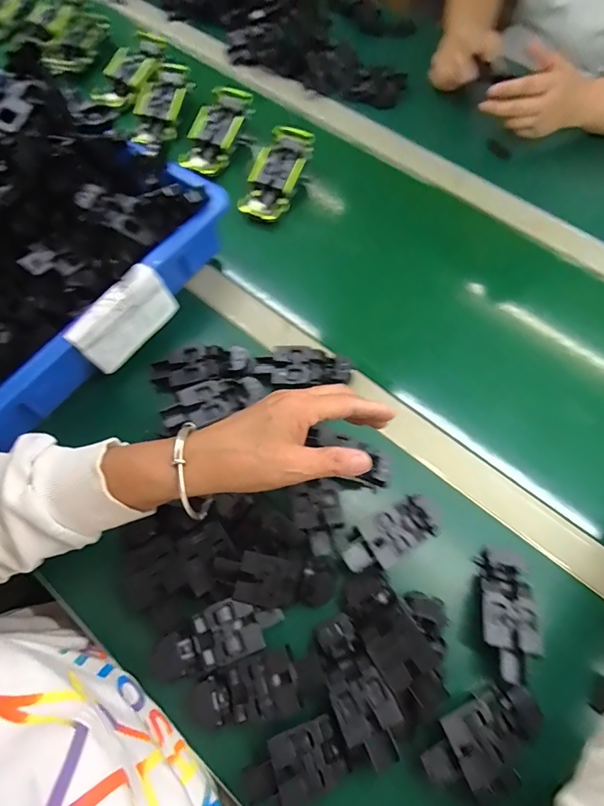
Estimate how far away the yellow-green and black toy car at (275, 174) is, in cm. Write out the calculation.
Opposite edges: (295, 127), (255, 219)
Actual span ≈ 13.2 cm
Apparent span = √((295 - 255)² + (219 - 127)²) = 100 px
Focal length ≈ 420 px
Depth = focal length × actual span / apparent span = 420 × 13.2 / 100 = 55.4 cm
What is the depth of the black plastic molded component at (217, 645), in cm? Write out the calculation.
Opposite edges: (151, 668), (281, 609)
Actual span ≈ 11.4 cm
Apparent span = √((281 - 151)² + (668 - 609)²) = 143 px
Depth = focal length × actual span / apparent span = 420 × 11.4 / 143 = 33.5 cm
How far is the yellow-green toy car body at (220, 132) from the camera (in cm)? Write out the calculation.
Opposite edges: (234, 88), (198, 174)
Actual span ≈ 12.9 cm
Apparent span = √((234 - 198)² + (174 - 88)²) = 93 px
Depth = focal length × actual span / apparent span = 420 × 12.9 / 93 = 58.3 cm
